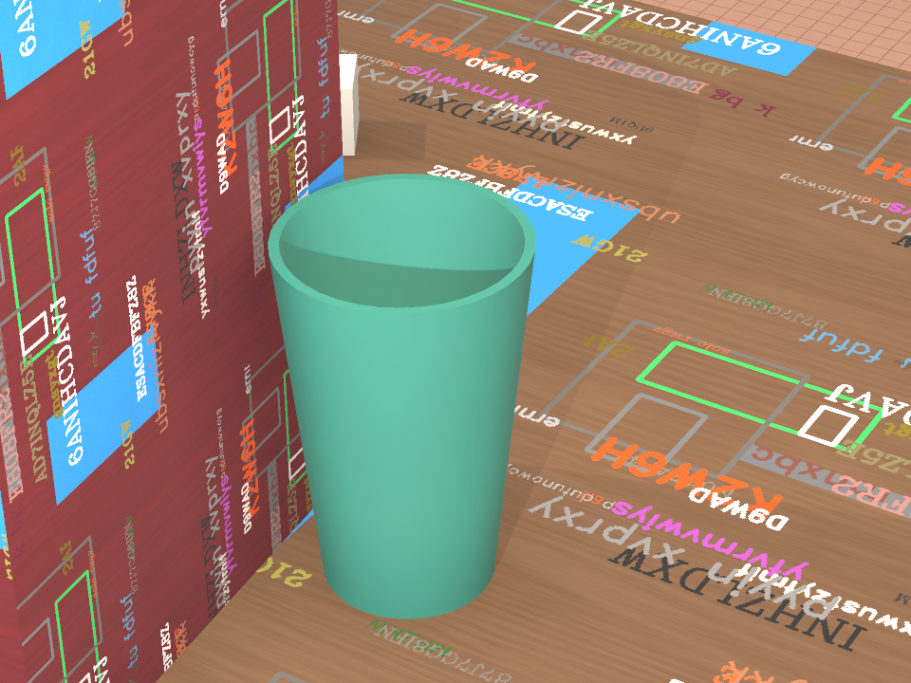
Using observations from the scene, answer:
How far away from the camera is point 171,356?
635 millimetres

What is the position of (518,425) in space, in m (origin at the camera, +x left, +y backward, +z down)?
(-0.020, -0.775, 0.027)

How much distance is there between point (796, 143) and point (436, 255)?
0.275 m

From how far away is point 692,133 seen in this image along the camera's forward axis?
36.76 inches

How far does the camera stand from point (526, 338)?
32.15 inches

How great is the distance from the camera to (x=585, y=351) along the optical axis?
810 mm

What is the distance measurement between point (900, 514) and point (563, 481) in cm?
10.3

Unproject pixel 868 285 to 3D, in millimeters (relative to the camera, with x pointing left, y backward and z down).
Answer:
(-144, -843, -20)

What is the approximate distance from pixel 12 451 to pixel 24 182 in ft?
0.221

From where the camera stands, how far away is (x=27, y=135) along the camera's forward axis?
55.0 centimetres

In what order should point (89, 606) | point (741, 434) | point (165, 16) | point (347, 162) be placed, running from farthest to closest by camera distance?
point (347, 162) → point (741, 434) → point (89, 606) → point (165, 16)

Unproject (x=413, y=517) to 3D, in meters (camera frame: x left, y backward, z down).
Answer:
(0.012, -0.671, 0.049)

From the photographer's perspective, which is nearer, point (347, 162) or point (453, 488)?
point (453, 488)

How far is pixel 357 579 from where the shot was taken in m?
0.692

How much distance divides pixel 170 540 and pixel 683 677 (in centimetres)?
14.8

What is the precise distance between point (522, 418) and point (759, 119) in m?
0.221

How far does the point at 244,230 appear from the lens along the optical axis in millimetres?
654

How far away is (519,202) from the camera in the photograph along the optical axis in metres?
0.891

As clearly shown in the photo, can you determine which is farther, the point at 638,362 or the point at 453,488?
the point at 638,362

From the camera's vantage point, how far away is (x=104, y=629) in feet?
2.099

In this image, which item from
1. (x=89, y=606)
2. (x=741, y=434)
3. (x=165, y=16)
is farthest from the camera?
(x=741, y=434)

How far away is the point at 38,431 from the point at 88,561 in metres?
0.052

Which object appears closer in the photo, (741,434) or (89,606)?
(89,606)
